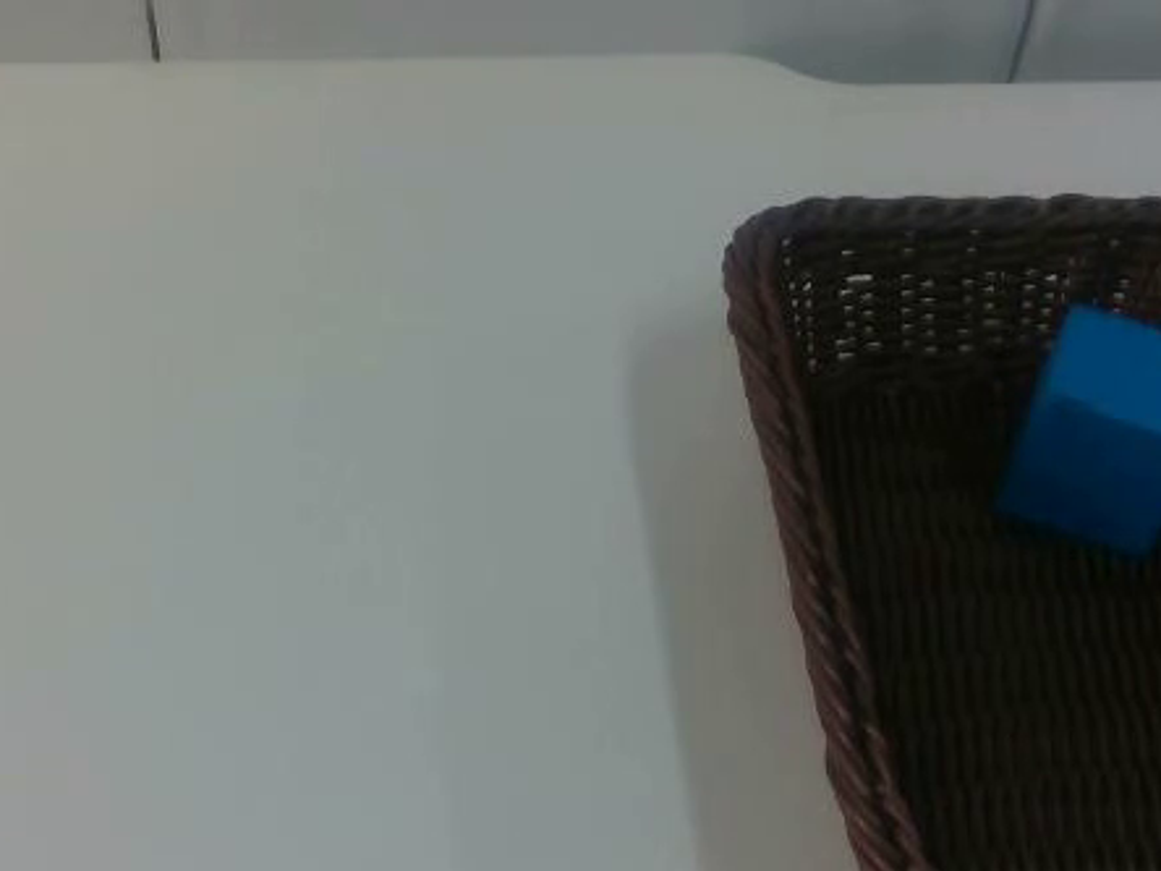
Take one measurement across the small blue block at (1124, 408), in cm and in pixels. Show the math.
Physical size: about 6.8 cm
Edge pixels: (1080, 536), (1153, 329)
Size in the image = sqrt((1153 - 1080)^2 + (536 - 329)^2) = 219 px
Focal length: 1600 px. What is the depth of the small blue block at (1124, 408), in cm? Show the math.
Distance = focal length * physical size / size in the image = 1600 * 6.8 / 219 = 49.7 cm
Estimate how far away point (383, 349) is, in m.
0.609
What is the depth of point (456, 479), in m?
0.564
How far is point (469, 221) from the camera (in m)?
0.663
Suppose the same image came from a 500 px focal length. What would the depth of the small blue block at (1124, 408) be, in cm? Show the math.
Distance = focal length * physical size / size in the image = 500 * 6.8 / 219 = 15.5 cm
